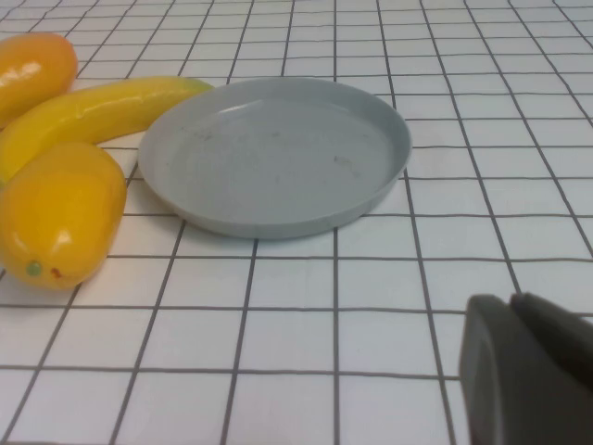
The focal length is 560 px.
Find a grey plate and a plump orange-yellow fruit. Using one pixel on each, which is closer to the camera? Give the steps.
Grey plate: pixel (266, 158), depth ~ 41.3 cm
Plump orange-yellow fruit: pixel (62, 203), depth ~ 29.9 cm
Compare the depths: 29.9 < 41.3
Closer: plump orange-yellow fruit
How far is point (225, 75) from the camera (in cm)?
53.6
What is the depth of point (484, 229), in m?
0.349
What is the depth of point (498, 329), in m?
0.098
